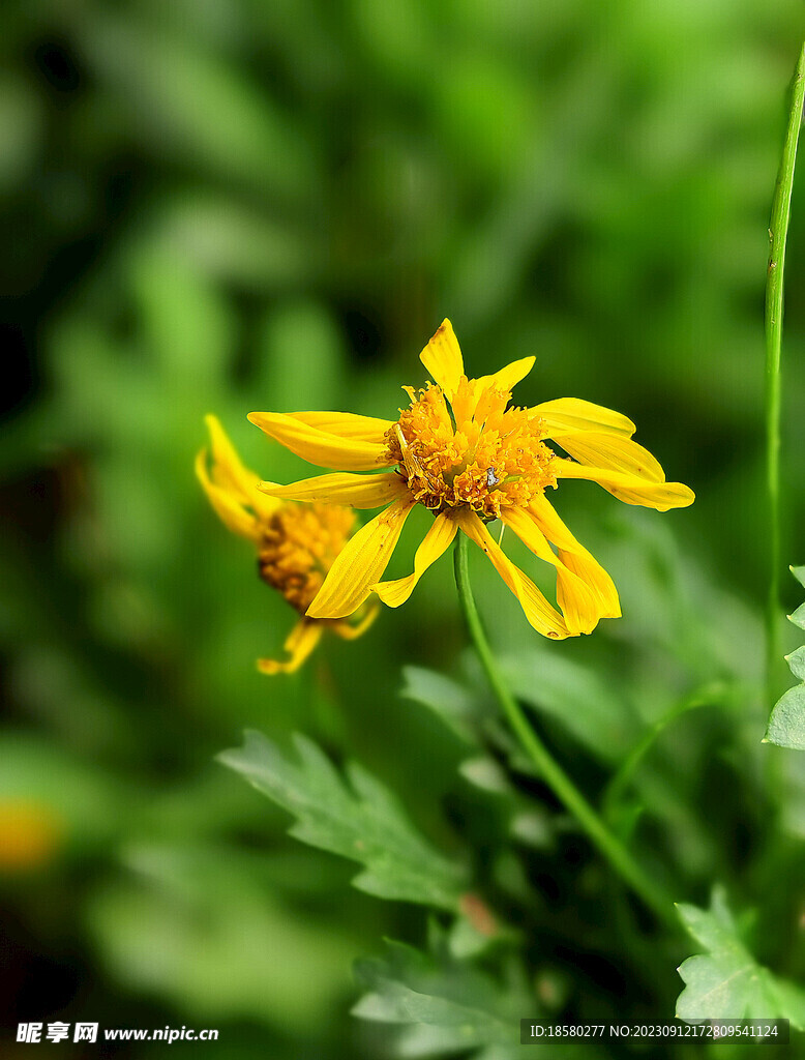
(1) For my depth test, please say which of the yellow flower near 472,486 and the spot at pixel 7,765 is the farther object.
Solution: The spot at pixel 7,765 is deeper.
(2) what depth is the serrated green leaf near 350,821 at
Round it.
Solution: It's 17 cm away.
(3) At what distance from the camera does the curved flower stem near 548,762 appear? Round it.
Solution: About 17 cm from the camera.
(4) I want to know how far the spot at pixel 728,824 is from the camera. Round it.
Solution: It's roughly 21 cm from the lens.
(5) Could you figure out which of the spot at pixel 474,419 and the spot at pixel 220,659 is farther away?
Solution: The spot at pixel 220,659 is farther.
(6) Estimate, in the real 3D scene, the distance from the yellow flower near 472,486 to the spot at pixel 728,824. Round it.
Solution: Best guess: 8 cm.
